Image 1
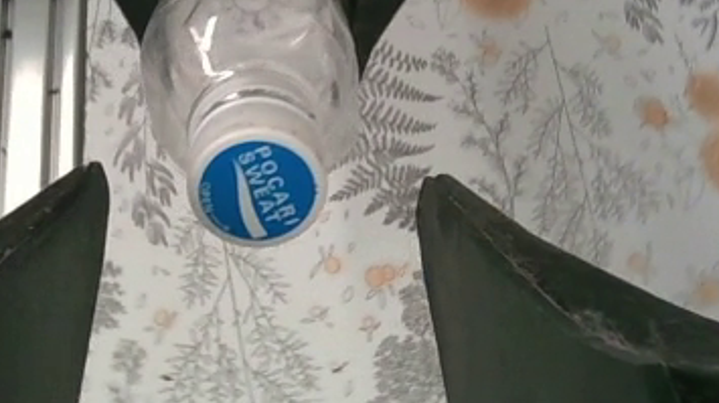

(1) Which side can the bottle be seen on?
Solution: left
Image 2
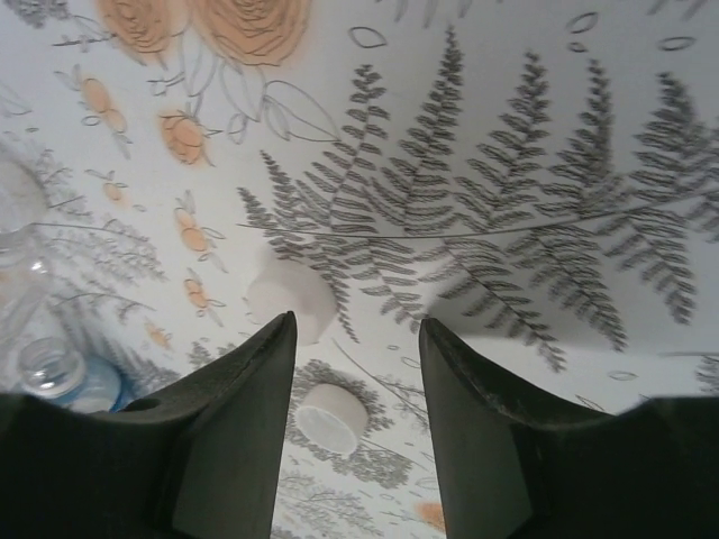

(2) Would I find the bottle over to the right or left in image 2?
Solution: left
